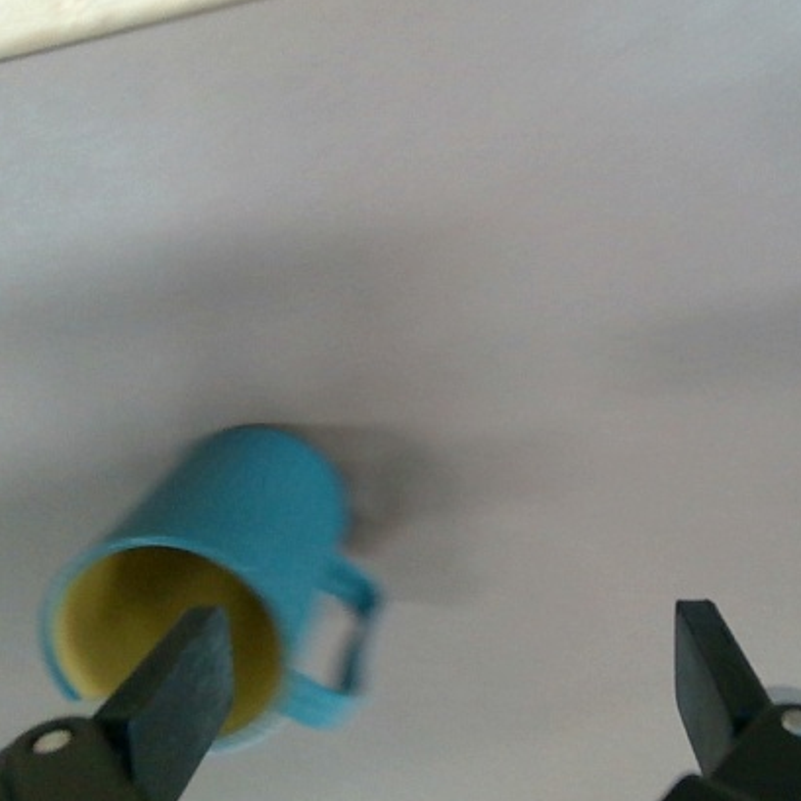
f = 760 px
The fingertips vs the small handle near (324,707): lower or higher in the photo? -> higher
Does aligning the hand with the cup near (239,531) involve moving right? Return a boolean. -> false
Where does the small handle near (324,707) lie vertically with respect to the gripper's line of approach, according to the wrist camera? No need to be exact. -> 3 inches down
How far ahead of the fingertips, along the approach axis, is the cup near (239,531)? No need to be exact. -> roughly 3 inches
